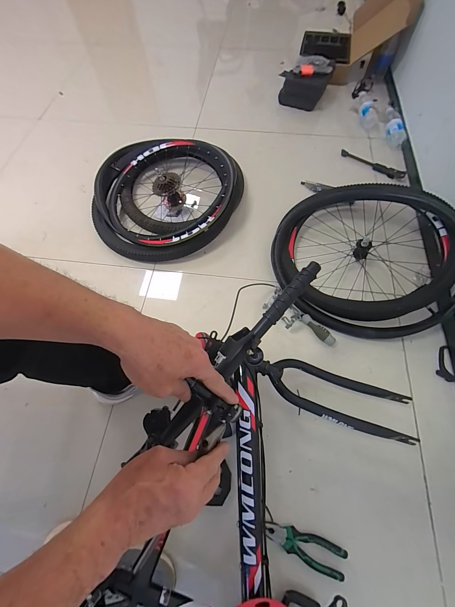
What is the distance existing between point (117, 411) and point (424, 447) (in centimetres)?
78.7

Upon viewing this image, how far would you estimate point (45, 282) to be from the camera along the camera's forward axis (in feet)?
0.771

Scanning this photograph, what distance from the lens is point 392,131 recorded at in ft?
3.416

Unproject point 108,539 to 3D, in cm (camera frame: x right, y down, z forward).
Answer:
(-10.7, 21.1, 22.8)

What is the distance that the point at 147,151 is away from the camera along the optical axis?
3.273ft

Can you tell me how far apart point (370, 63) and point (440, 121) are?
514 millimetres

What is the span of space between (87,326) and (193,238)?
648 millimetres

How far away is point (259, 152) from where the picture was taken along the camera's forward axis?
1185mm

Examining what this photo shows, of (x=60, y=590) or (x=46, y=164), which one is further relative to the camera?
(x=46, y=164)

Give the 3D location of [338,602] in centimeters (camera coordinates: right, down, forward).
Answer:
(18.0, 48.3, 41.2)

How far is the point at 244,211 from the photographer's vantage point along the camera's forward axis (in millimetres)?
989

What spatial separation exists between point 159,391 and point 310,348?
565 mm

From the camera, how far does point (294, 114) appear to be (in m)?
1.239

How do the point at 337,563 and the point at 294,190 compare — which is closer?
the point at 337,563

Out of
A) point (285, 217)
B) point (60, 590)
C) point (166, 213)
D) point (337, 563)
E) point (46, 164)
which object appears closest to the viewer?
point (60, 590)

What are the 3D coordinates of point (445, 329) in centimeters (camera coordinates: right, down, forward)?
(62.5, 7.5, 73.2)

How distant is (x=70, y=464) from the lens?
0.755m

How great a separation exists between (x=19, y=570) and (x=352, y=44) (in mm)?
2061

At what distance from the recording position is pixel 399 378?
2.284ft

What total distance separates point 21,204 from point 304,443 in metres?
1.361

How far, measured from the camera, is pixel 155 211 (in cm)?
97.6

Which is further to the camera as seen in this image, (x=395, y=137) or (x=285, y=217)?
(x=395, y=137)

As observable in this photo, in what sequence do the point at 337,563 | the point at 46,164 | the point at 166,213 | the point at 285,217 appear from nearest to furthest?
the point at 337,563 < the point at 285,217 < the point at 166,213 < the point at 46,164
